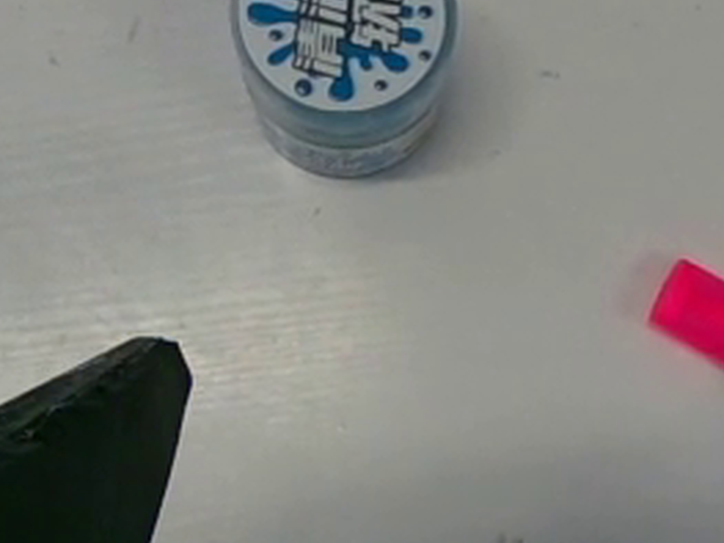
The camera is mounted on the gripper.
Q: For this image, is pixel (139, 45) less than 800 millimetres away from the camera?
(1) No
(2) Yes
A: 2
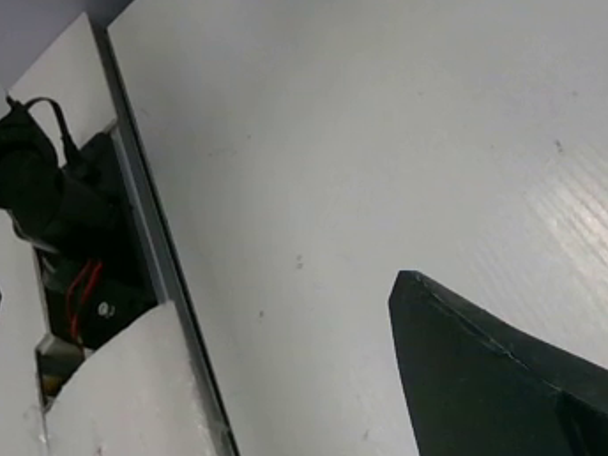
Q: For this image, is pixel (207, 211) less than 1000 millimetres away from the camera?
(1) Yes
(2) No
A: 1
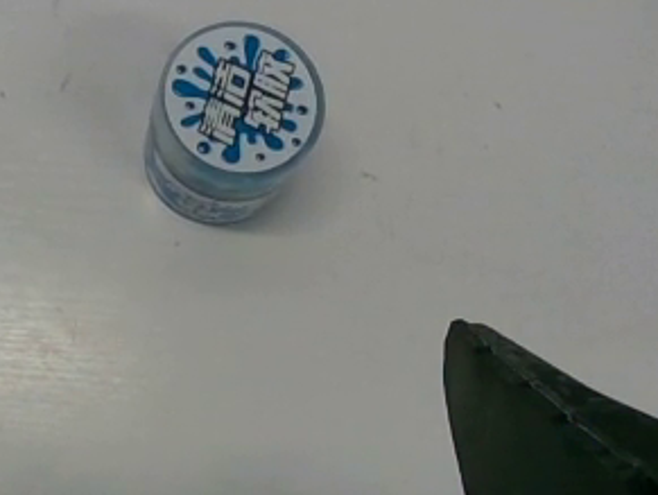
Q: For this image, is pixel (213, 215) less than 200 millimetres away from the camera?
(1) Yes
(2) No
A: 2
